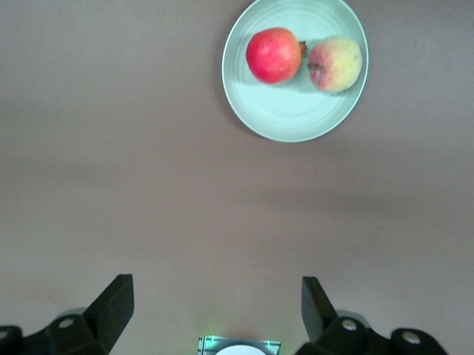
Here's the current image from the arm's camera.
how far do the fingers have to go forward to get to the peach at pixel (335,61)
Reply in plain English.
Around 24.9 centimeters to go.
how far sideways is the peach at pixel (335,61) from the tool tip
Reply in plain English.
About 14.5 centimeters to the right, I think.
Would the red fruit at pixel (274,49) remain out ahead of the end effector after it moves 20 centimeters forward? Return a boolean.
True
pointing at the mint green plate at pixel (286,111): required horizontal and vertical move
Reply in plain English.
The move is 9.4 centimeters to the right and 13.5 centimeters up.
